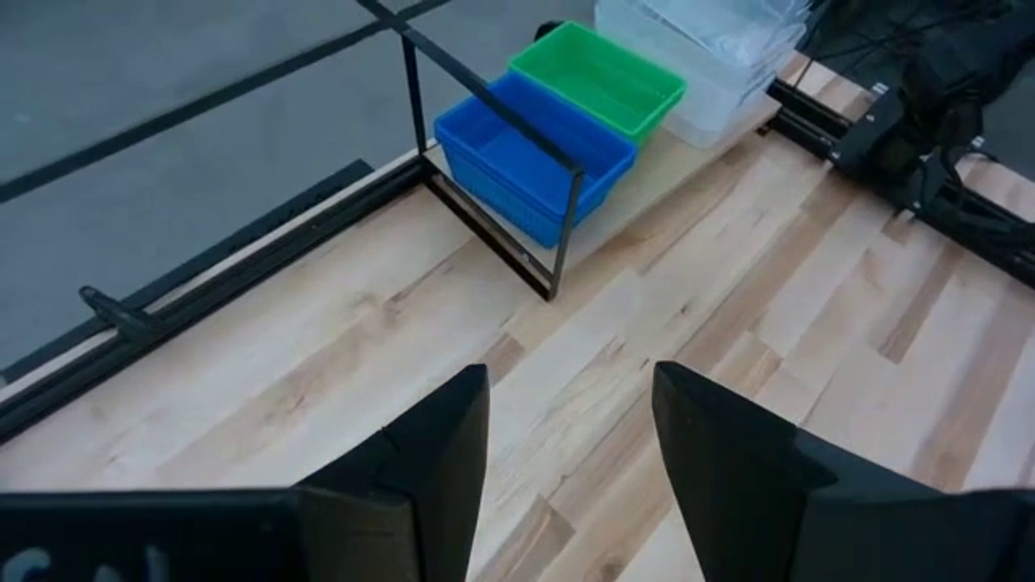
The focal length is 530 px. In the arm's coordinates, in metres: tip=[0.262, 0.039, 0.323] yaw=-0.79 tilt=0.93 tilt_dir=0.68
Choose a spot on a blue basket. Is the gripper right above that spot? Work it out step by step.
Blue basket: at (526, 201)
Where the gripper would land: (475, 565)
Error right in the picture ≈ 0.024 m
Error up in the picture ≈ 0.268 m
Picture right, in the arm's axes = (cos(yaw), sin(yaw)) = (cos(-0.79), sin(-0.79)) = (0.704, -0.710)
Picture up, in the arm's axes = (-sin(yaw), cos(yaw)) = (0.710, 0.704)
Move = error right × picture right + error up × picture up = 0.024 × (0.704, -0.710) + 0.268 × (0.710, 0.704) = (0.207, 0.172) m
Target = tip + move = (0.262, 0.039) + (0.207, 0.172) = (0.469, 0.211) m
Distance to move = √(0.207² + 0.172²) = 0.269 m
Lined up (within 0.02 m)? 0.269 ≥ 0.02, so no
